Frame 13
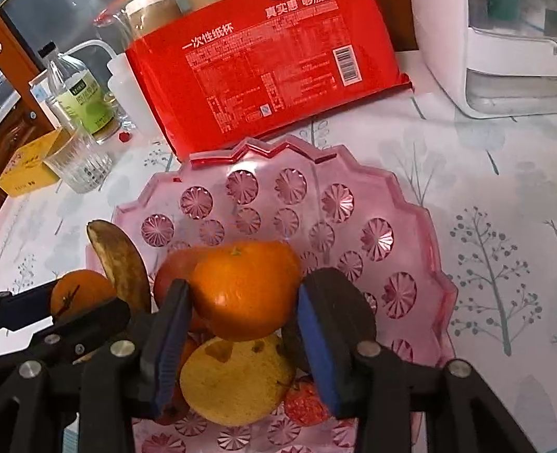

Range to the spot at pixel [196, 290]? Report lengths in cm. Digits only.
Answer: 11.4
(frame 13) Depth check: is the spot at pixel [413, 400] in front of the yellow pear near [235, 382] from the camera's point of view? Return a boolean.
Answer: true
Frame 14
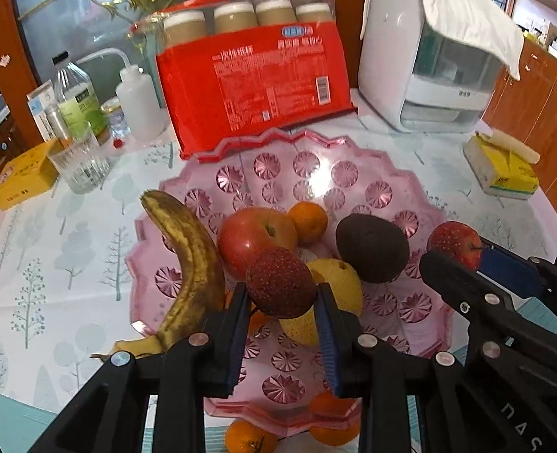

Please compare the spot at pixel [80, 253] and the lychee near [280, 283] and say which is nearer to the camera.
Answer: lychee near [280, 283]
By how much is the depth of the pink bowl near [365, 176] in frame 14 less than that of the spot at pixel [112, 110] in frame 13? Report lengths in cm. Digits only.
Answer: 17.7
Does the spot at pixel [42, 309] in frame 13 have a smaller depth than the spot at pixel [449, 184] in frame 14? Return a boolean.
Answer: true
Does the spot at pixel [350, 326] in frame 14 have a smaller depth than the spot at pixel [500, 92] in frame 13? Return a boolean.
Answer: true
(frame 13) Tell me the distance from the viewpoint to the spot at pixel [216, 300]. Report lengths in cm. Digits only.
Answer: 10.9
